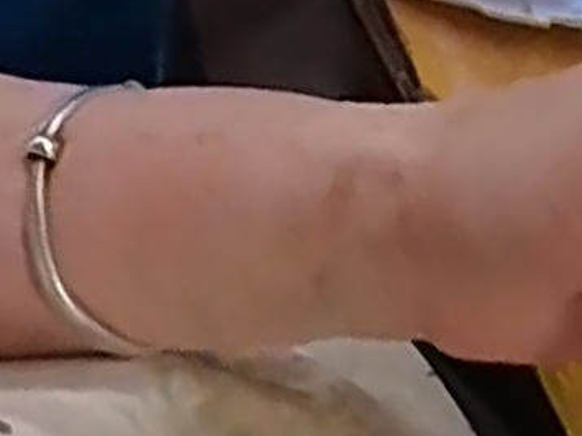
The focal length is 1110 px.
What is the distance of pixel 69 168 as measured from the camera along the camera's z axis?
0.26 meters

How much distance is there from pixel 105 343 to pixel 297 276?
0.07 meters

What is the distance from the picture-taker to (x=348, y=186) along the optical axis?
221mm

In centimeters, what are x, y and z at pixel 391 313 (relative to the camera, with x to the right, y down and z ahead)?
(2.1, 2.1, 24.0)

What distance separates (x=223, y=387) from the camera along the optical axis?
303 mm

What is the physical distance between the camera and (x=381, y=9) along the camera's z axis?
34.2 cm

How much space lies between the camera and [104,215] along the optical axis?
0.25 meters

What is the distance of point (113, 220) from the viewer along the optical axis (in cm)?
24.9

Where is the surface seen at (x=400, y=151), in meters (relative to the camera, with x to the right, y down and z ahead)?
(0.021, -0.013, 0.217)

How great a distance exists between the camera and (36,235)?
0.26 meters

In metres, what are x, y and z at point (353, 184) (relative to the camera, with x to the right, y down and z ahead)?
(0.012, -0.007, 0.220)

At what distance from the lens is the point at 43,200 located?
0.847ft

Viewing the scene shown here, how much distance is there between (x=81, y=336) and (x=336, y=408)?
0.08m

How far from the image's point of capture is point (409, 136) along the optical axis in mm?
221
